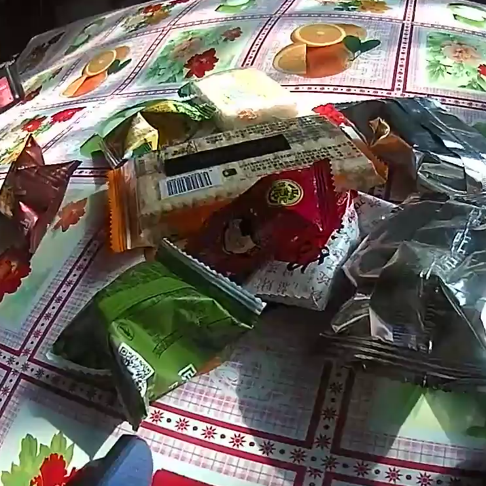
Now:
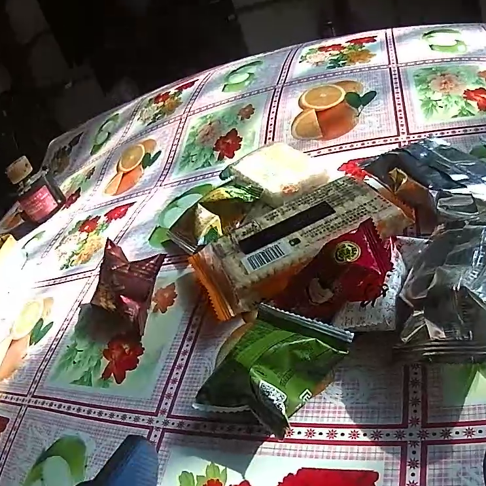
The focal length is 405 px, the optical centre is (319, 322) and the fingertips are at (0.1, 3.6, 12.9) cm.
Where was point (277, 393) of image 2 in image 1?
[140, 365]
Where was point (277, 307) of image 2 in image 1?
[180, 247]
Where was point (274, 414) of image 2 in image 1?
[132, 390]
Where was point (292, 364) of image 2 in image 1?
[175, 327]
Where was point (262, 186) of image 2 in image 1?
[217, 106]
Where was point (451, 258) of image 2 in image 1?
[423, 235]
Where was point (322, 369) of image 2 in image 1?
[217, 342]
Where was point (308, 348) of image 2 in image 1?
[200, 309]
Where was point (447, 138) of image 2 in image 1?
[448, 105]
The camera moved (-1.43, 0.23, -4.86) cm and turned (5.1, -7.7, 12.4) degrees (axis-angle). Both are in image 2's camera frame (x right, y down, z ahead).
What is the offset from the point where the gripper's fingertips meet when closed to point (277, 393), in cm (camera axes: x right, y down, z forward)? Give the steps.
In image 1: (140, 365)
Lens distortion: too large to triangulate
Estimated depth ≈ 15.5 cm
Right of the camera = (x - centre x) * depth / focal length = (277 - 319) * 15.5 / 405 = -1.6 cm
Down from the camera = (y - centre y) * depth / focal length = (393 - 322) * 15.5 / 405 = 2.7 cm
From the fingertips = (right, down, depth) - fingertips = (-1.6, 2.7, 15.5) - (0.1, 3.6, 12.9) = (-1.7, -0.9, 2.6) cm
Between the fingers? no
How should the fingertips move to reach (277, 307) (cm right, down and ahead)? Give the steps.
In image 1: (180, 247)
Lens distortion: too large to triangulate
Estimated depth ≈ 20.9 cm
Right of the camera = (x - centre x) * depth / focal length = (277 - 319) * 20.9 / 405 = -2.2 cm
Down from the camera = (y - centre y) * depth / focal length = (307 - 322) * 20.9 / 405 = -0.8 cm
From the fingertips = (right, down, depth) - fingertips = (-2.2, -0.8, 20.9) - (0.1, 3.6, 12.9) = (-2.3, -4.4, 8.0) cm
Between the fingers? no
